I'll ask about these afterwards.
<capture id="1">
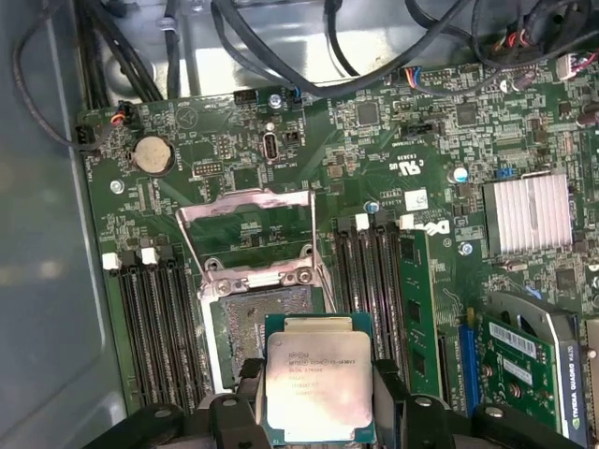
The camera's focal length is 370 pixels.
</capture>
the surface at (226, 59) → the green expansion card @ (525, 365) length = 22.7 centimeters.
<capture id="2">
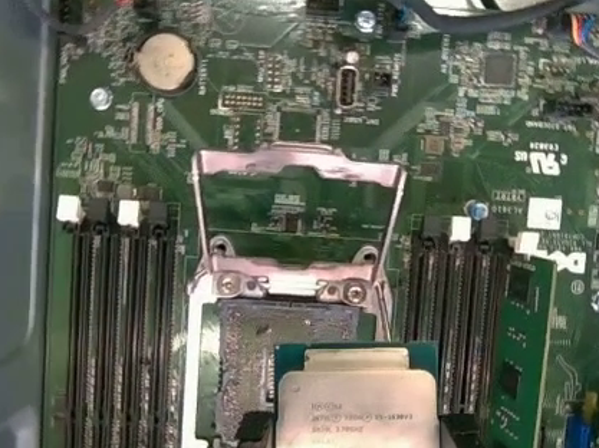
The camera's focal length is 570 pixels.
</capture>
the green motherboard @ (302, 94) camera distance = 21.0 centimeters.
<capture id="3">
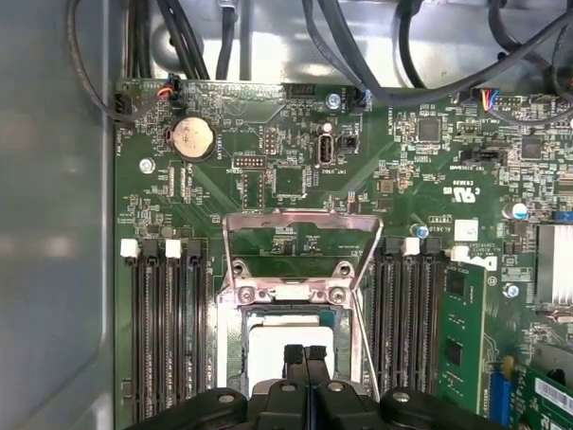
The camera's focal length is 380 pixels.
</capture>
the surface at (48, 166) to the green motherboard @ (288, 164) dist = 10.6 centimeters.
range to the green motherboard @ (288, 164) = 19.5 centimeters.
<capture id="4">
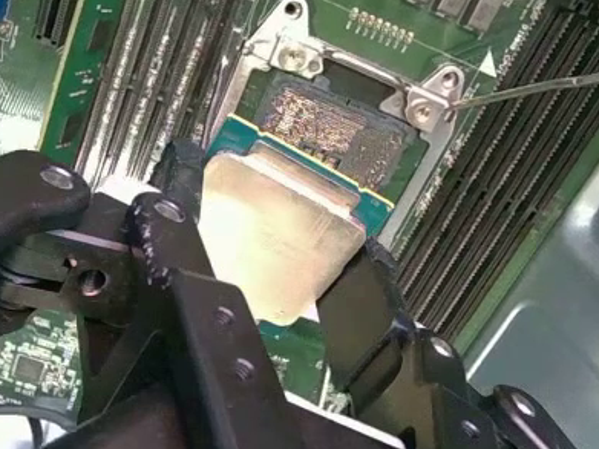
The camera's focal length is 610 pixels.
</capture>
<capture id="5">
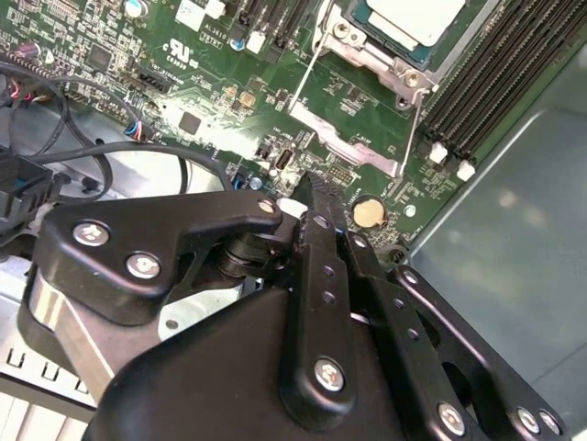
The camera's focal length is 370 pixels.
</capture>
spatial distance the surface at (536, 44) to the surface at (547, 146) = 5.5 centimeters.
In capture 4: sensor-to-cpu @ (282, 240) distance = 14.5 centimeters.
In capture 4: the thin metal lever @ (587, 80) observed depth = 20.3 centimeters.
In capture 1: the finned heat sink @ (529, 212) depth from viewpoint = 21.1 centimeters.
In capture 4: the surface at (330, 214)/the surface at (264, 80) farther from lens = The surface at (264, 80).
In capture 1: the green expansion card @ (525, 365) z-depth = 17.0 centimeters.
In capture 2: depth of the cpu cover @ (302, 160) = 20.9 centimeters.
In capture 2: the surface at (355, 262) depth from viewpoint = 21.3 centimeters.
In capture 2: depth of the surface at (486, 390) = 21.3 centimeters.
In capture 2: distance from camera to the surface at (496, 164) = 21.2 centimeters.
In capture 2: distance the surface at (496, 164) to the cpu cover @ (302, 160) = 7.3 centimeters.
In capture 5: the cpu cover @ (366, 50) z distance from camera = 18.9 centimeters.
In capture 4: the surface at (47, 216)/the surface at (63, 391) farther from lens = The surface at (63, 391).
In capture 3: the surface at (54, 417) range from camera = 14.1 centimeters.
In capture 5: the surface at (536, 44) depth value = 18.8 centimeters.
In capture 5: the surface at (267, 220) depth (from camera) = 11.3 centimeters.
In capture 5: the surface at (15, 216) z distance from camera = 16.2 centimeters.
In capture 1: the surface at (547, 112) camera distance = 21.9 centimeters.
